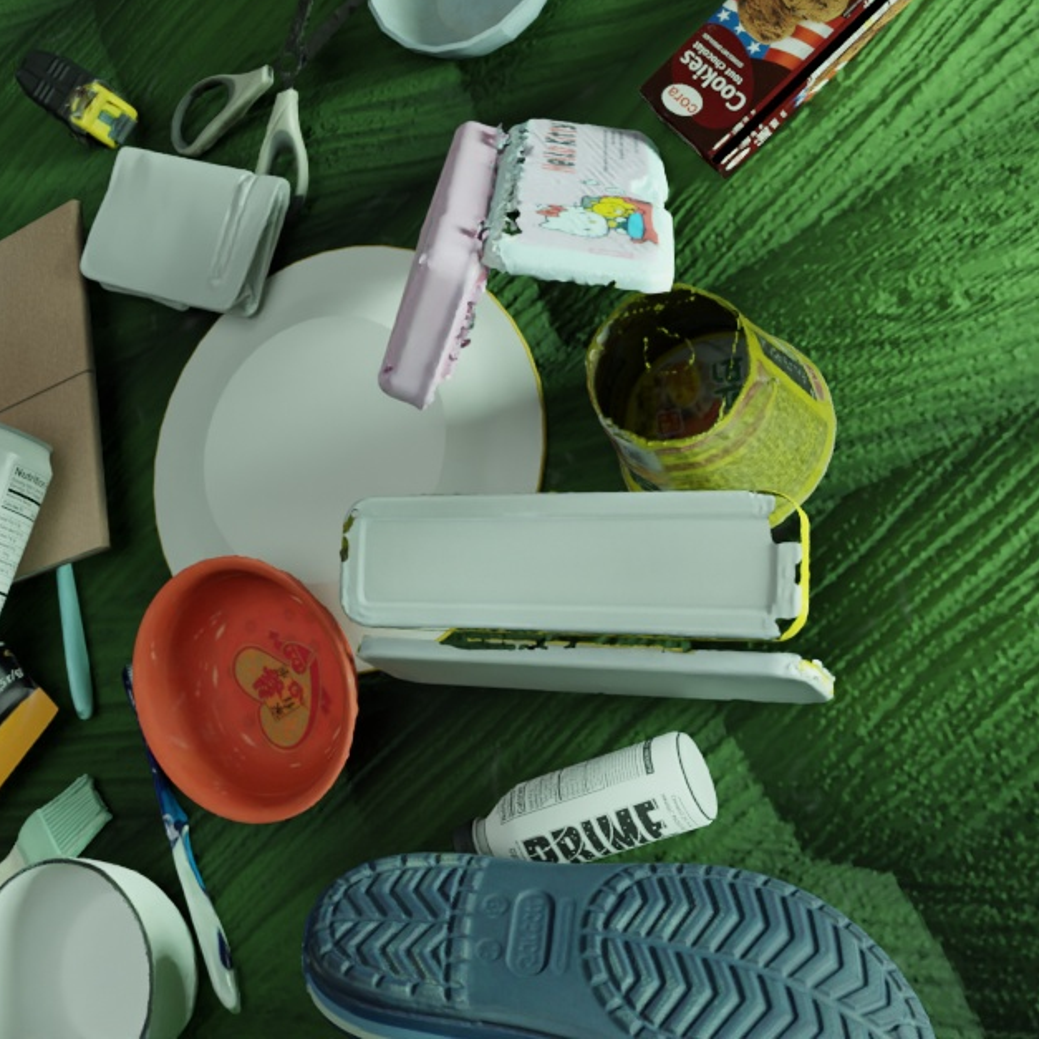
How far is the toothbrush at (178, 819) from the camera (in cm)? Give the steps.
Edge pixels: (125, 668), (236, 1013)
Real size parallel to the image plane: about 18.6 cm
Apparent size = sqrt((236 - 125)^2 + (1013 - 668)^2) = 362 px
Focal length: about 1520 px
Depth = focal length * real size / apparent size = 1520 * 18.6 / 362 = 78.1 cm
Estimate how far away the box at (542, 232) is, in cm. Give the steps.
Edge pixels: (406, 278), (674, 278)
Real size parallel to the image plane: about 12.0 cm
Apparent size = 674 - 406 = 268 px
Depth = focal length * real size / apparent size = 1520 * 12.0 / 268 = 68.1 cm
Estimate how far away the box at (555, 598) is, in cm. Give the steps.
Edge pixels: (340, 598), (808, 598)
Real size parallel to the image plane: about 20.6 cm
Apparent size = 808 - 340 = 468 px
Depth = focal length * real size / apparent size = 1520 * 20.6 / 468 = 66.9 cm
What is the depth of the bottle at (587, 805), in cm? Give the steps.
Edge pixels: (460, 849), (708, 767)
Real size parallel to the image plane: about 11.5 cm
Apparent size = sqrt((708 - 460)^2 + (849 - 767)^2) = 261 px
Depth = focal length * real size / apparent size = 1520 * 11.5 / 261 = 67.0 cm
